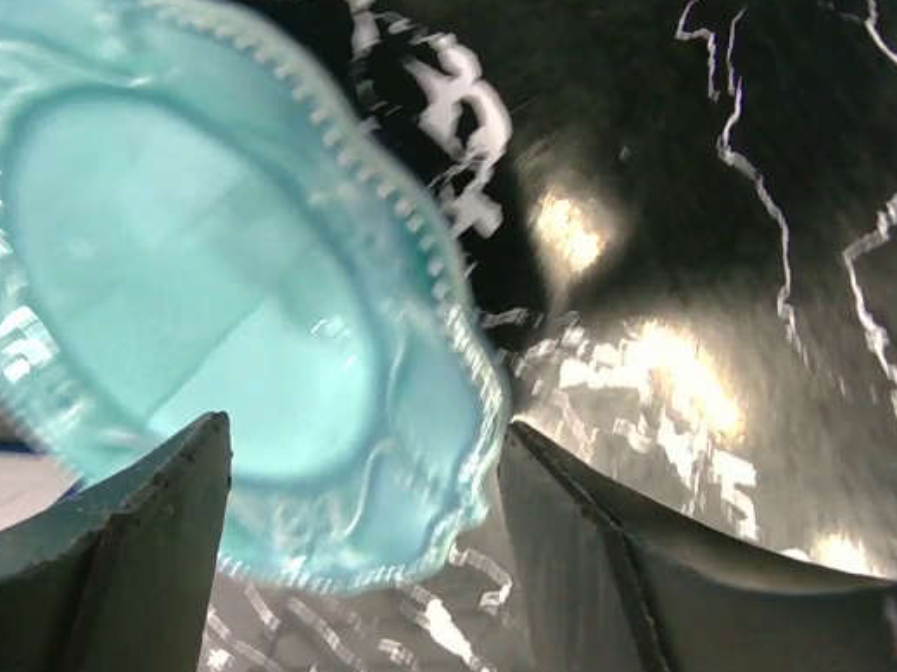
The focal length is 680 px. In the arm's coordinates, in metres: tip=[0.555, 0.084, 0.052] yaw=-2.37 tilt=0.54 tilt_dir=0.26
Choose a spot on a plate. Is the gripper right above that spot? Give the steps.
Plate: pixel (147, 221)
Going straight down, the gripper lands at: (404, 377)
Gap right in the picture: about -0.080 m
Gap up in the picture: about 0.022 m
Picture right, in the arm's axes = (cos(yaw), sin(yaw)) = (cos(-2.37), sin(-2.37)) = (-0.717, -0.697)
Picture up, in the arm's axes = (-sin(yaw), cos(yaw)) = (0.697, -0.717)
Move = gap right * picture right + gap up * picture up = -0.080 * (-0.717, -0.697) + 0.022 * (0.697, -0.717) = (0.073, 0.040) m
Target = tip + move = (0.555, 0.084) + (0.073, 0.040) = (0.628, 0.124) m
Length of the move = sqrt(0.073^2 + 0.040^2) = 0.083 m
Lined up (within 0.02 m)? 0.083 >= 0.02, so no
